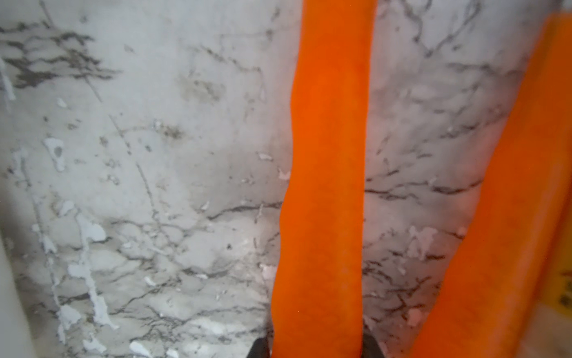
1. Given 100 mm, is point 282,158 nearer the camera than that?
yes
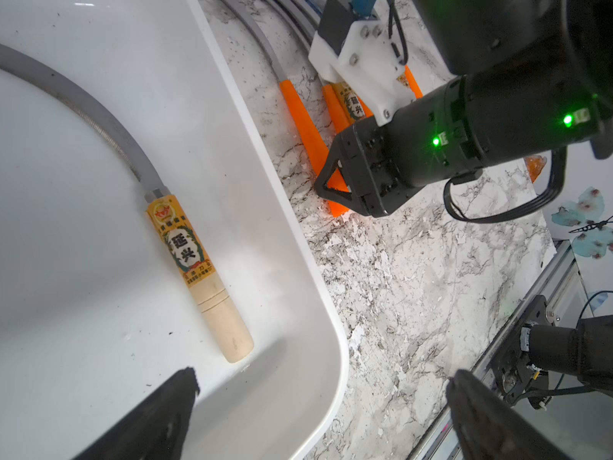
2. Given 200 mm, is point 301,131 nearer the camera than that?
no
